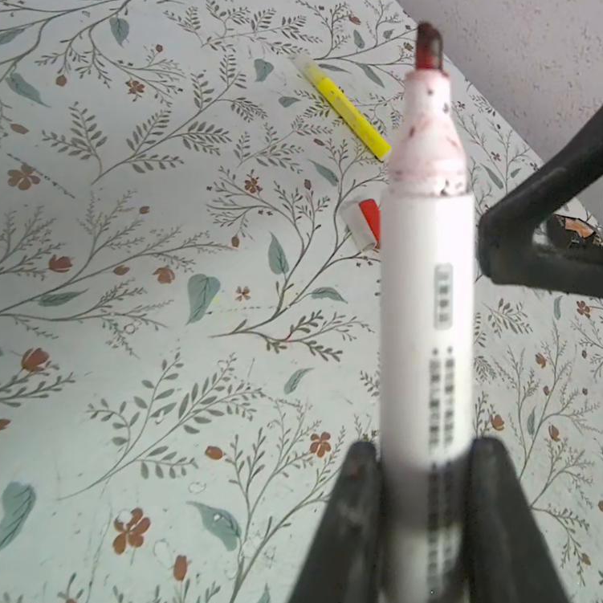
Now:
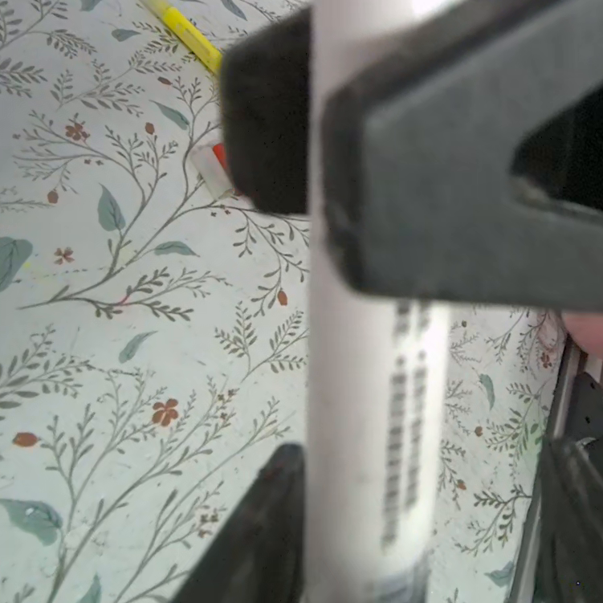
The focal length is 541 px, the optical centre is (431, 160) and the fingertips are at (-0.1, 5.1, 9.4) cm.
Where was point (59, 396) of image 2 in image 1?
[238, 417]
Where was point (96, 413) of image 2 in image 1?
[267, 437]
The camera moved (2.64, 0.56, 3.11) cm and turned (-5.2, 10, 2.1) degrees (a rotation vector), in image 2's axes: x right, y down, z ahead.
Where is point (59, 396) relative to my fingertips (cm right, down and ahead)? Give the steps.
Same point in image 1: (238, 417)
Lens distortion: small
Corrected for the turn = (238, 417) rotated by (5.2, -10, -2.1) degrees = (143, 385)
Shift in x = 143 - 59 = 84 px
Pixels from centre = 143 - 431 = -288 px
Depth = (focal length * move right - pixels from centre * move ahead) / shift = (541 * 2.64 - (-288) * 3.11) / 84 = (1428.24 - (-895.68)) / 84 = 2323.92 / 84 = 27.7 cm
Right of the camera: about -19.0 cm
Down from the camera: about 11.3 cm
From the fingertips = (right, down, depth) - fingertips = (-19.0, 11.3, 27.7) - (-0.1, 5.1, 9.4) = (-18.9, 6.2, 18.3) cm
Between the fingers? no
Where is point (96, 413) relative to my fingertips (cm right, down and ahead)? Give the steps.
Same point in image 1: (267, 437)
Lens distortion: small
Corrected for the turn = (267, 437) rotated by (5.2, -10, -2.1) degrees = (177, 402)
Shift in x = 177 - 96 = 81 px
Pixels from centre = 177 - 431 = -254 px
Depth = (focal length * move right - pixels from centre * move ahead) / shift = (541 * 2.64 - (-254) * 3.11) / 81 = (1428.24 - (-789.94)) / 81 = 2218.18 / 81 = 27.4 cm
Right of the camera: about -16.9 cm
Down from the camera: about 12.0 cm
From the fingertips = (right, down, depth) - fingertips = (-16.9, 12.0, 27.4) - (-0.1, 5.1, 9.4) = (-16.8, 6.9, 18.0) cm
Between the fingers? no
